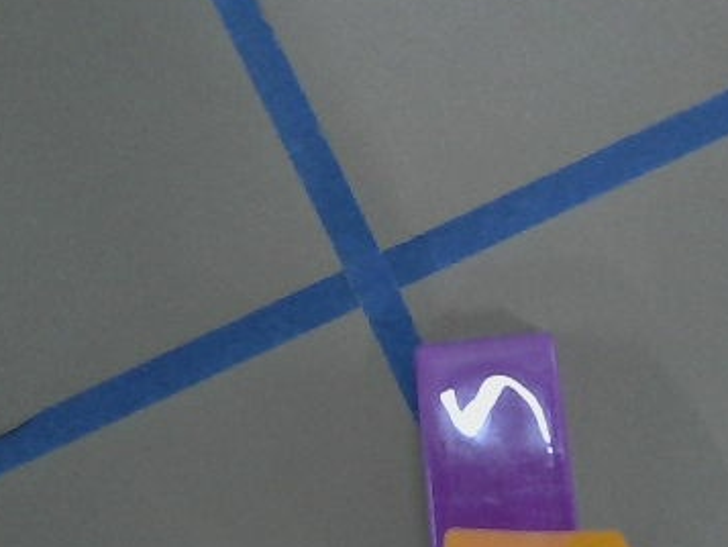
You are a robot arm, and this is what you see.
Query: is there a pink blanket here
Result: no
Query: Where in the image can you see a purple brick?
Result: 496,443
